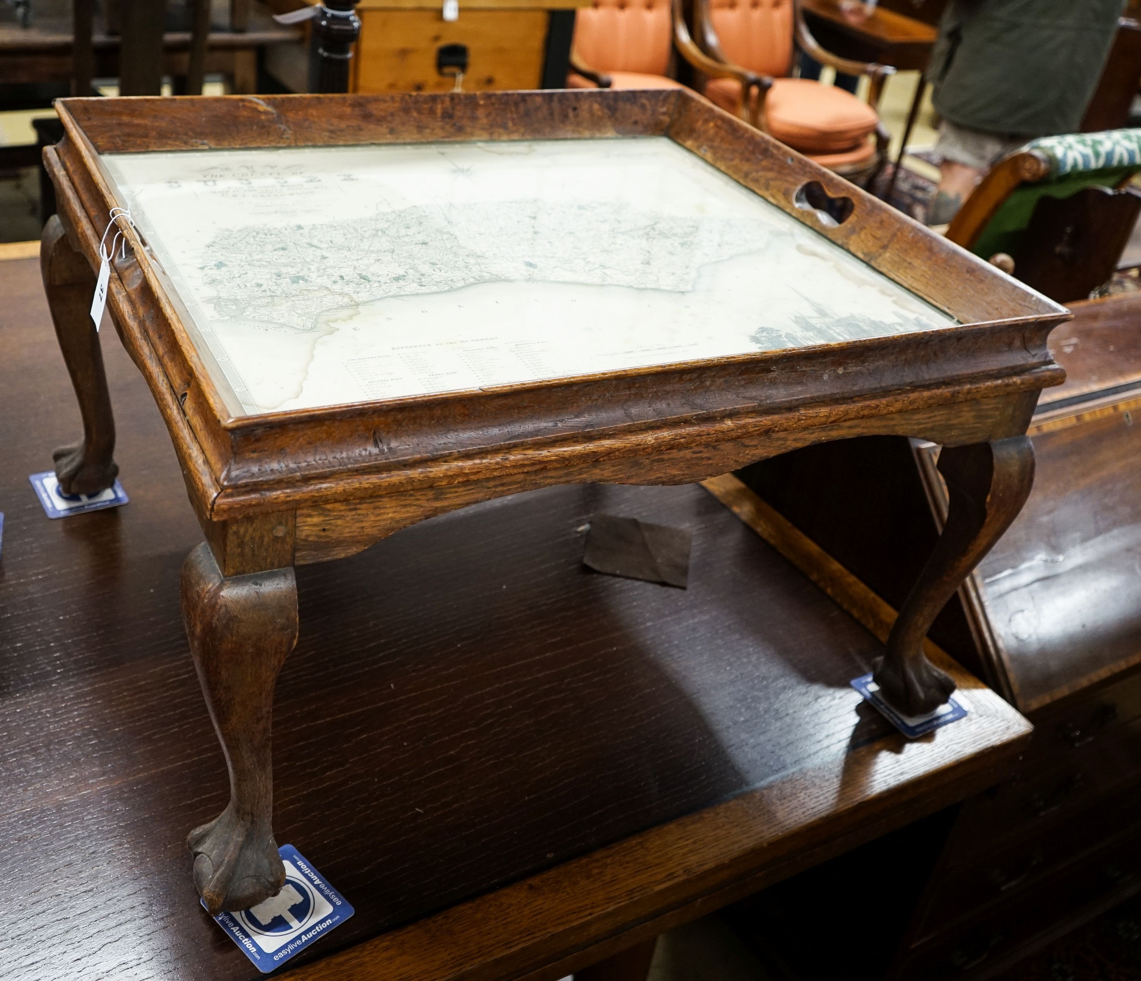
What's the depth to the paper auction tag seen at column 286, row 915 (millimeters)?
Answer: It's about 1271 mm away.
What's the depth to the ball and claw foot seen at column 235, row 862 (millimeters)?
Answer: It's about 1209 mm away.
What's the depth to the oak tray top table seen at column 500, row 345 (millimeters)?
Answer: It's about 1203 mm away.
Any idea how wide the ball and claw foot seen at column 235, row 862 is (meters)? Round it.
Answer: I'd say 0.06 m.
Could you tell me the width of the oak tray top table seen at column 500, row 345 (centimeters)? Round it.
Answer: Best guess: 71 cm.
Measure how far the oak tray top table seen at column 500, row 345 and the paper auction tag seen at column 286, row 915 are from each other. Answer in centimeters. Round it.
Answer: Straight line: 43 cm.
